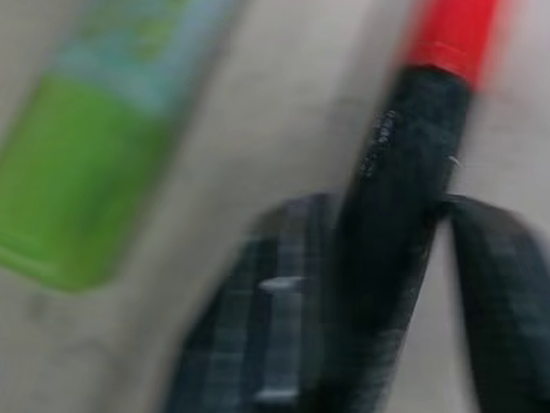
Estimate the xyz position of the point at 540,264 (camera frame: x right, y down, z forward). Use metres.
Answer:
(0.034, 0.008, 0.073)

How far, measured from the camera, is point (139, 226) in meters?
0.110

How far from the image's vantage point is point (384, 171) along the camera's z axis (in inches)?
3.91

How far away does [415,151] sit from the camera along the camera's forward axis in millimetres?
100

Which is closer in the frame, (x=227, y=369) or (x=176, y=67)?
(x=227, y=369)

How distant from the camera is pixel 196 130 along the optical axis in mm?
115

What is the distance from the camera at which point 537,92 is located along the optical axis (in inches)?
4.51

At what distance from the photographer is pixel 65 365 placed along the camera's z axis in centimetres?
10.5

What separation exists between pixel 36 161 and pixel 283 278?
0.048 metres

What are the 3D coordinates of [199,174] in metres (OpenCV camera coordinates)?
(-0.014, -0.006, 0.113)

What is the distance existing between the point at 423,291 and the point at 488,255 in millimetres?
32

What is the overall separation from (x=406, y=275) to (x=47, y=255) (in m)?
0.057

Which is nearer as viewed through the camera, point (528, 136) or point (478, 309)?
point (478, 309)

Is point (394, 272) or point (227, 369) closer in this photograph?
point (227, 369)

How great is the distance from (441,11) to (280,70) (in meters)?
0.034

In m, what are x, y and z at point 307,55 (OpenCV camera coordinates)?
(0.007, -0.031, 0.118)

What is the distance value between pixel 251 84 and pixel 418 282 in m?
0.051

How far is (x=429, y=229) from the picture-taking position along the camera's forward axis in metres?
0.099

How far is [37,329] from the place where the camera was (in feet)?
0.348

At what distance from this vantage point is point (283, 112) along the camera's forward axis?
0.116 m

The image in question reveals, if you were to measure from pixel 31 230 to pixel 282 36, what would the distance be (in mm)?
61
